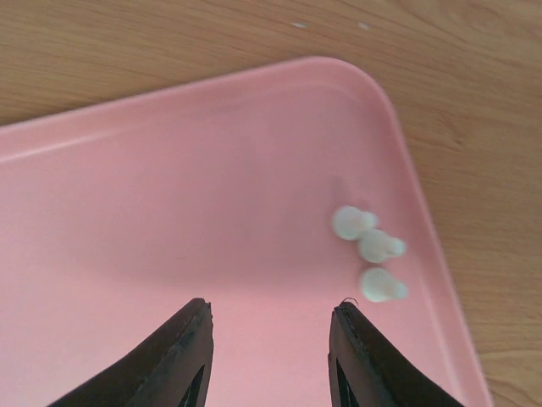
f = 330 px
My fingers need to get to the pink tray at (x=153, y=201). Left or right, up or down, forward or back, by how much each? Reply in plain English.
In the tool frame, the pink tray is offset from the fingertips by 5.3 cm to the left, 1.1 cm up and 5.7 cm forward.
